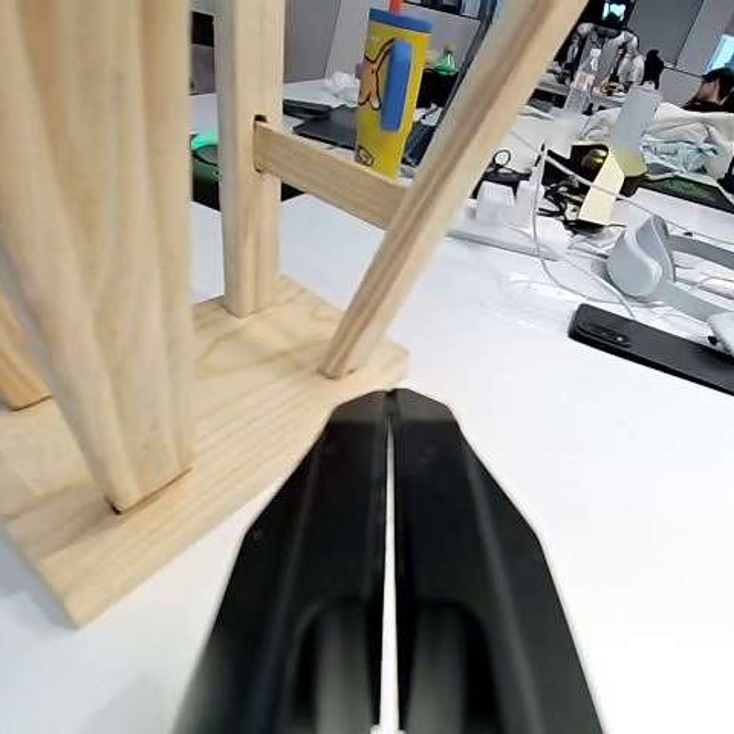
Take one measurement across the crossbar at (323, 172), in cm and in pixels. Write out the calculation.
Physical size: about 2.5 cm
Endpoints: (314, 194), (334, 150)
Apparent size = sqrt((334 - 314)^2 + (194 - 150)^2) = 48 px
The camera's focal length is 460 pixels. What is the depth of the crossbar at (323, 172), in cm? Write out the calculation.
Distance = focal length * physical size / apparent size = 460 * 2.5 / 48 = 24.0 cm
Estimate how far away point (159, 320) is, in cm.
14.9
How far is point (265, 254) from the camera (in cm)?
30.8
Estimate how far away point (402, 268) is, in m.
0.23
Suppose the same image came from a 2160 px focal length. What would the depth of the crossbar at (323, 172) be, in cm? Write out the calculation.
Distance = focal length * physical size / apparent size = 2160 * 2.5 / 48 = 112.5 cm
